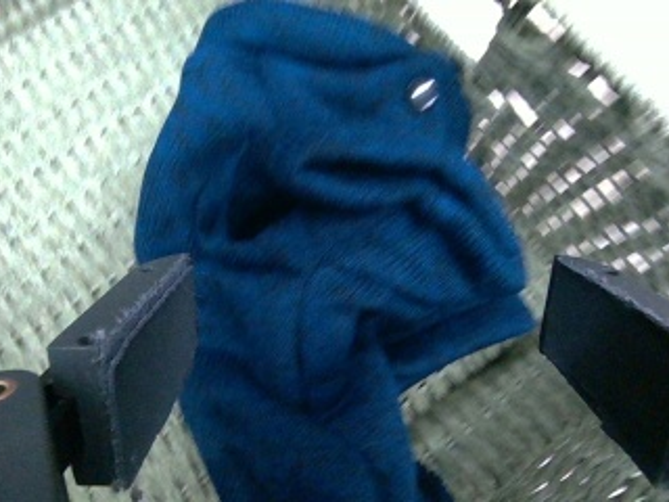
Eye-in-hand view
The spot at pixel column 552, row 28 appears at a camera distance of 0.136 m.
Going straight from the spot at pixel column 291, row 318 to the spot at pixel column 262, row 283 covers 0.020 m.
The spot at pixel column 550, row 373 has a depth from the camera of 0.211 m.
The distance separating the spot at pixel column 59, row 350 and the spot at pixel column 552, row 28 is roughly 0.151 m.
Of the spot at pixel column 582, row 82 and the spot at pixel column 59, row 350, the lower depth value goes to the spot at pixel column 59, row 350.
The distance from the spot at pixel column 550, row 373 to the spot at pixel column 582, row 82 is 0.133 m.
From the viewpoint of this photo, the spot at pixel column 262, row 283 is 0.168 m away.
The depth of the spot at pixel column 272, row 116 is 0.172 m.
